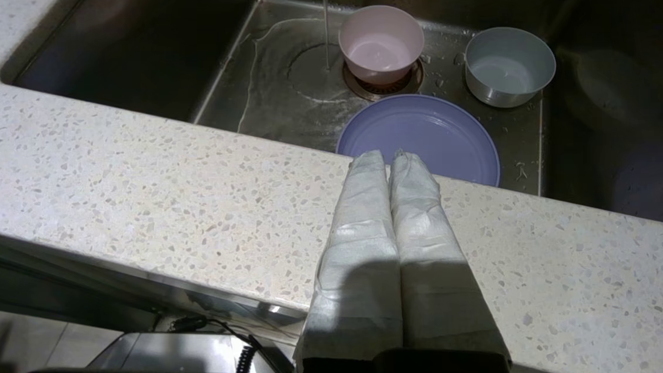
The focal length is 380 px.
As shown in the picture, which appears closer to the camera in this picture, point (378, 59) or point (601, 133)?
point (601, 133)

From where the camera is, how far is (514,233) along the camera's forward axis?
0.698 feet

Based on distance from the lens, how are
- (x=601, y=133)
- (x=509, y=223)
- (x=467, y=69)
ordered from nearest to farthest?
(x=509, y=223) < (x=601, y=133) < (x=467, y=69)

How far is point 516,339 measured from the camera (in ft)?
0.613

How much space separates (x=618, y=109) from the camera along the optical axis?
361 millimetres

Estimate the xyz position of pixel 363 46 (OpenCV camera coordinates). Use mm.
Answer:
(50, -213, 575)

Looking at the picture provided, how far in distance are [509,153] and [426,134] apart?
11.9cm

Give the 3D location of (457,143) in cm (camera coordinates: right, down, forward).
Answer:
(16.6, -5.6, 49.1)

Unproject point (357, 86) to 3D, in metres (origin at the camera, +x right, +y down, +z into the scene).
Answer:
(0.040, -0.151, 0.570)

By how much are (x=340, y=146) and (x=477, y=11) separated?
12.66 inches

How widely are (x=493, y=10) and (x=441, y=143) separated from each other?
24.5 centimetres

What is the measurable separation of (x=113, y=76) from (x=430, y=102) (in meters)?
0.375

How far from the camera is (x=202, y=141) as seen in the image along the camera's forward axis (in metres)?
0.252

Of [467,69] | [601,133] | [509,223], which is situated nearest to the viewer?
[509,223]

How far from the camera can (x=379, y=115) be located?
51.0 cm

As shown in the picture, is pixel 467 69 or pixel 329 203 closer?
pixel 329 203

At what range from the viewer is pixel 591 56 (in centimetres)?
43.9

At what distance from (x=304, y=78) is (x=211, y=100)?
143mm

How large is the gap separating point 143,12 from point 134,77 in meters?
0.073

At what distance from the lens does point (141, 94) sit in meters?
0.448

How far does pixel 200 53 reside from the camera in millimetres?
550

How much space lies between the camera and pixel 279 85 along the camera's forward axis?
22.86 inches
